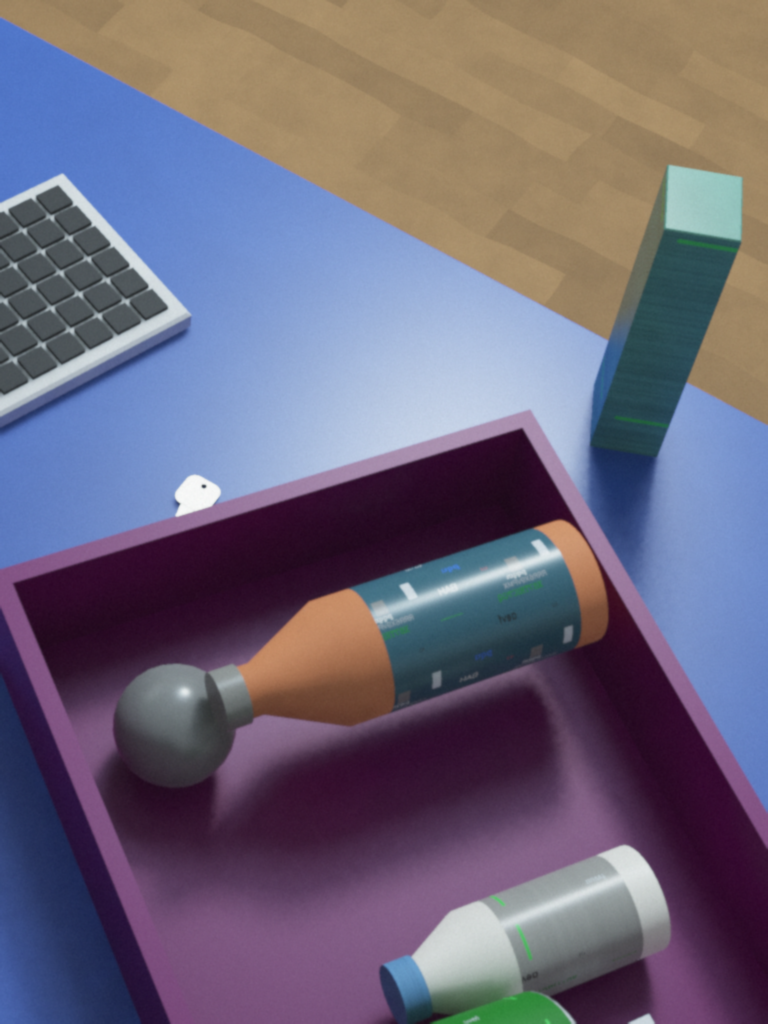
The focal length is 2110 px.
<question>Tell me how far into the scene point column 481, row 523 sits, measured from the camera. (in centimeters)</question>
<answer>116.7</answer>
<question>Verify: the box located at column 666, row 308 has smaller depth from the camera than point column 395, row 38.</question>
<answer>yes</answer>
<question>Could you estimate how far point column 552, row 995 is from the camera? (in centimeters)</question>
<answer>101.7</answer>
